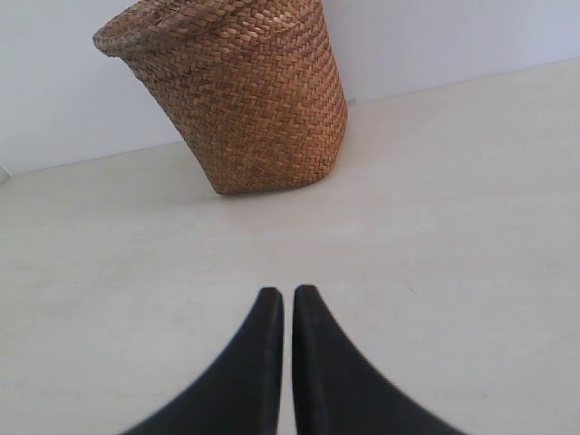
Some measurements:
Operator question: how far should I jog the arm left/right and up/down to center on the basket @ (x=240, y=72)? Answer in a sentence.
The in-plane displacement between the gripper axis and the basket amounts to 0.042 metres to the left and 0.035 metres up.
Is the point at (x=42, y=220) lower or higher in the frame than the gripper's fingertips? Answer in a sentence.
The point at (x=42, y=220) is higher in the frame.
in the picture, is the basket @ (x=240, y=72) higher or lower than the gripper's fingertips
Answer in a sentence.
The basket @ (x=240, y=72) is higher in the picture.
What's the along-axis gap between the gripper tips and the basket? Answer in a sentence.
The along-axis distance from the fingertips to the basket works out to 0.347 metres.
